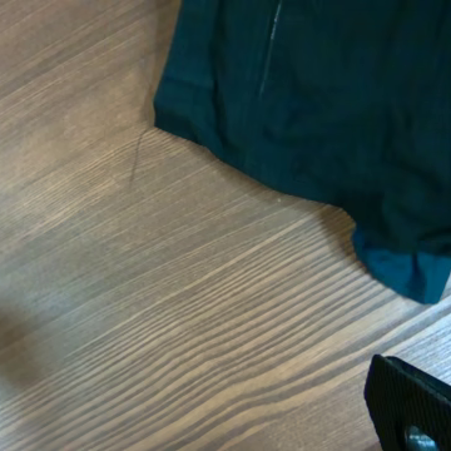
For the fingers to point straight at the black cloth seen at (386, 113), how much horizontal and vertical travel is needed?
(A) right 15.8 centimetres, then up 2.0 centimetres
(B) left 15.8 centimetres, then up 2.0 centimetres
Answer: A
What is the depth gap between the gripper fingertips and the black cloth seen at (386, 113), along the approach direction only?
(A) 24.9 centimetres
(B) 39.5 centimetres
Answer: A
